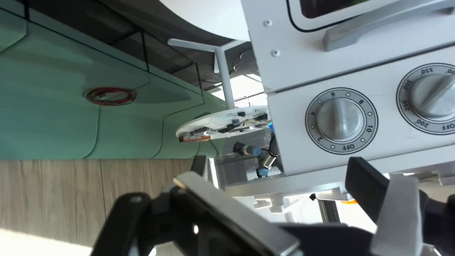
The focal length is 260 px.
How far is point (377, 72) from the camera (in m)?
0.245
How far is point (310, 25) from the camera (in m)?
0.267
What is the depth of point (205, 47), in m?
2.298
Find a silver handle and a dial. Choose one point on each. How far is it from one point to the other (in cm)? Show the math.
Silver handle: pixel (343, 35), depth ≈ 23.7 cm
Dial: pixel (342, 116), depth ≈ 24.4 cm
Difference in the image plane ≈ 7.3 cm
Depth difference = 24.4 − 23.7 = 0.7 cm
Total distance = √(difference in the image plane² + depth difference²) = √(7.3² + 0.7²) = 7.3 cm
